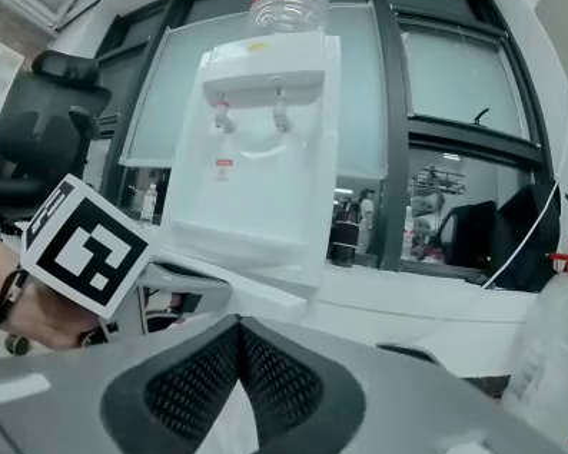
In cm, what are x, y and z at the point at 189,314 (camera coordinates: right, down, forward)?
(-8.4, 8.1, 17.9)

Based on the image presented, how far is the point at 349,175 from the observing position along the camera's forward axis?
0.99 meters

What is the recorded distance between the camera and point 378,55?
987 millimetres

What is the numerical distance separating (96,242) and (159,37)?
2073 millimetres

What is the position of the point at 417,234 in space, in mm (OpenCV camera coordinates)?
(604, 36, 946)

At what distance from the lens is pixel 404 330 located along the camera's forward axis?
1.938 ft

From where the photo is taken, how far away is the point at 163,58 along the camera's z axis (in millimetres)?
1229

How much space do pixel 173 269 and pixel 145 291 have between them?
6.3 cm

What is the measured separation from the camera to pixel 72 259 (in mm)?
86

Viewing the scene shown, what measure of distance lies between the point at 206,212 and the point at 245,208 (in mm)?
74

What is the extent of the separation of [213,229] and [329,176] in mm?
183

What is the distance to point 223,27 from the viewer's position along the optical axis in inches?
45.54

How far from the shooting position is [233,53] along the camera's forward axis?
347 mm

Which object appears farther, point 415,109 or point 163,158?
point 163,158

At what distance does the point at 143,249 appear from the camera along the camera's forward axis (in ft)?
0.39

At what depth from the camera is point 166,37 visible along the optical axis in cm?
124.0

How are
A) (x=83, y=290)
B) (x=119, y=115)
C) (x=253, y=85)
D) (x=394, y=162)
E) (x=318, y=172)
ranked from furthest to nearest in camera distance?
(x=119, y=115), (x=394, y=162), (x=253, y=85), (x=318, y=172), (x=83, y=290)

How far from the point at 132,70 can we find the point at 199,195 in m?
1.87

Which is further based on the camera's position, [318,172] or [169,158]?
[169,158]

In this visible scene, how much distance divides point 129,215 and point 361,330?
4.331 ft

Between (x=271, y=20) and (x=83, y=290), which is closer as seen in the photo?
(x=83, y=290)

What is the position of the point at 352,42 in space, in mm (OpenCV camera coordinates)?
(437, -1033, 1013)

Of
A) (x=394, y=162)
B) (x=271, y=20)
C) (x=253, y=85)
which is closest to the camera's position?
(x=253, y=85)
